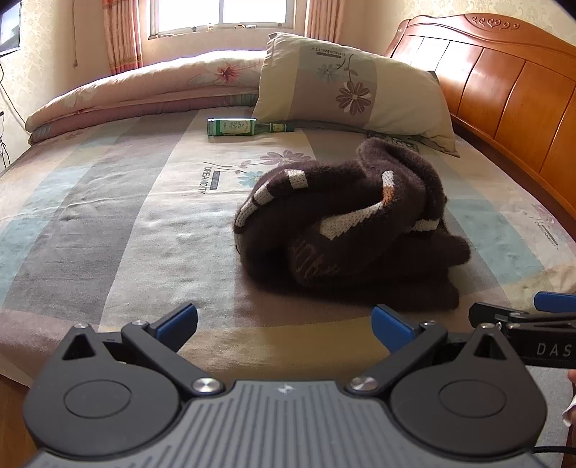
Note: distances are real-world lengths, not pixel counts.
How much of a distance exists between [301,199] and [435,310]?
8.78 inches

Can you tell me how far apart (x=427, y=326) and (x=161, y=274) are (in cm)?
32.0

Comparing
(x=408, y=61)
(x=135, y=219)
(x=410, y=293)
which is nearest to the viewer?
(x=410, y=293)

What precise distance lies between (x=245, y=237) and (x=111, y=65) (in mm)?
2797

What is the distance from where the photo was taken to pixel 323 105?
694 millimetres

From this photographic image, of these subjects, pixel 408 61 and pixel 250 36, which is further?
pixel 250 36

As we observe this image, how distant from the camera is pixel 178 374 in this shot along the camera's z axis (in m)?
0.064

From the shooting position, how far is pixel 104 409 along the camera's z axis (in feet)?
0.140

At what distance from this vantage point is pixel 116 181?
49.7cm

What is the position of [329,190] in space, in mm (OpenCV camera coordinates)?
(47, -56, 281)

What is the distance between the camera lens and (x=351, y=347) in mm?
268

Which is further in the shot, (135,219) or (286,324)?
(135,219)

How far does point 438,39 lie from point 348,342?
160.8 cm

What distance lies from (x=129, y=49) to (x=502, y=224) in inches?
113.22

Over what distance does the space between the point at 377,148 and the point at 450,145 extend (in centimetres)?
57.1

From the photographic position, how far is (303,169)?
283 mm

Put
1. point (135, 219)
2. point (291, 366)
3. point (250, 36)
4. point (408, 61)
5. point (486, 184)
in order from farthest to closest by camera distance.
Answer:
point (250, 36)
point (408, 61)
point (486, 184)
point (135, 219)
point (291, 366)

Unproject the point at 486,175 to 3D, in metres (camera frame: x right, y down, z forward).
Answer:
(0.619, -0.206, 0.634)

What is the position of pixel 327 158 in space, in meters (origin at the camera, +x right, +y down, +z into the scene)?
(0.099, -0.197, 0.600)

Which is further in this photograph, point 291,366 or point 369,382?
point 291,366

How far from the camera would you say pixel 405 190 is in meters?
0.273

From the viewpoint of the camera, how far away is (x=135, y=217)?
0.402m

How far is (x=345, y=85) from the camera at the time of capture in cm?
66.8
